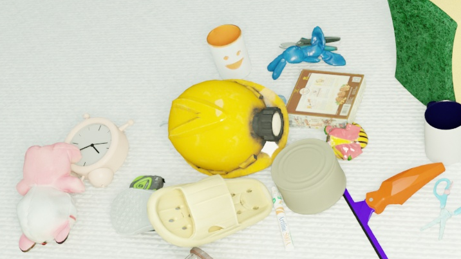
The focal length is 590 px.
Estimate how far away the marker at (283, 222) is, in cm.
109.8
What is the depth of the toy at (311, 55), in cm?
136.1
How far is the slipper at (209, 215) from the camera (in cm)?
102.2
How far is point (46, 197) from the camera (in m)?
1.123
